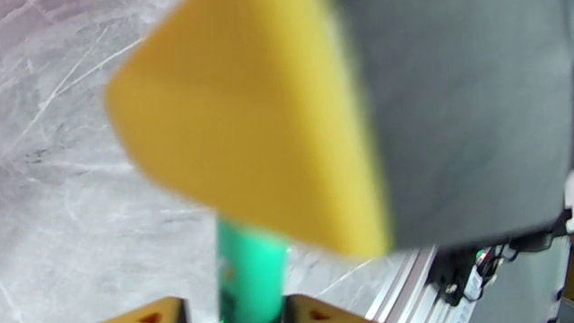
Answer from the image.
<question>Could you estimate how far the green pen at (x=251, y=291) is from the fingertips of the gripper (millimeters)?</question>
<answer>The green pen at (x=251, y=291) lies roughly 25 millimeters from the fingertips.</answer>
